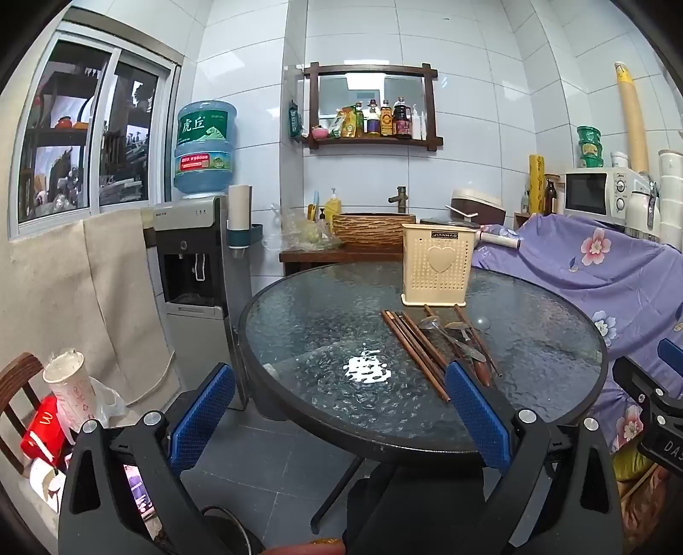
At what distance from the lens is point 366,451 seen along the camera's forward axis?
0.689 feet

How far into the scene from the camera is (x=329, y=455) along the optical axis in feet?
2.897

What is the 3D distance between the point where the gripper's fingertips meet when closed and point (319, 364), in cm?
21.2

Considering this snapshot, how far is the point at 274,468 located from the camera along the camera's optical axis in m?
0.808

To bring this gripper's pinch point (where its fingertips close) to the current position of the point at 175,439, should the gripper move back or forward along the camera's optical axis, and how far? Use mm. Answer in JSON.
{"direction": "back", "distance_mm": 72}

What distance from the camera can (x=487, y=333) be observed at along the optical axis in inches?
15.18

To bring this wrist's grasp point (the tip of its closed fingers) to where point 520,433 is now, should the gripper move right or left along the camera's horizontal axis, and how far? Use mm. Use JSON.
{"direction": "right", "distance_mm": 57}

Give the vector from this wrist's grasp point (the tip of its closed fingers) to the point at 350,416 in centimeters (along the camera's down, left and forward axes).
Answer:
(9.3, -0.9, 10.9)

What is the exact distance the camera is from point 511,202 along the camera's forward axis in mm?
1302

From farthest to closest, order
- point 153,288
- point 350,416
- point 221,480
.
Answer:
point 153,288 > point 221,480 > point 350,416

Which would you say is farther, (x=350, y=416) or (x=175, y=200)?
(x=175, y=200)

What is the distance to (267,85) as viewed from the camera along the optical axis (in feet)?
2.909

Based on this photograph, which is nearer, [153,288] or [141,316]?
[141,316]

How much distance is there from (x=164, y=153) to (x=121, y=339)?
31.78 inches

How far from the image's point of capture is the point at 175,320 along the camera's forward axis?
0.958 meters

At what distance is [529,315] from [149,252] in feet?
4.142

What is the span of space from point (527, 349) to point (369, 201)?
1237 mm

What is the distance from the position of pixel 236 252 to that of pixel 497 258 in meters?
1.042

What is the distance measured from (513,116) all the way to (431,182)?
0.778 metres

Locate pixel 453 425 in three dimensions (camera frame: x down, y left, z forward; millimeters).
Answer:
(135, -110, 216)

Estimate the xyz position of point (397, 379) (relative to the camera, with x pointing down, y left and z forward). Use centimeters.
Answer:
(10.9, -6.7, 29.4)

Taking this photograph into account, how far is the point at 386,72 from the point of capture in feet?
3.683

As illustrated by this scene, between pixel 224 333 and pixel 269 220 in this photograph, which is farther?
pixel 269 220

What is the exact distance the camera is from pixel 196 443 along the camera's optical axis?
0.226 feet

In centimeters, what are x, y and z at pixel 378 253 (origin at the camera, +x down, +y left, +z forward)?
(-13.7, -14.9, 103.0)

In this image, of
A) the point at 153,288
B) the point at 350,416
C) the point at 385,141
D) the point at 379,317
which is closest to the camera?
the point at 350,416

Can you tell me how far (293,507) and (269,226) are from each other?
1.116 m
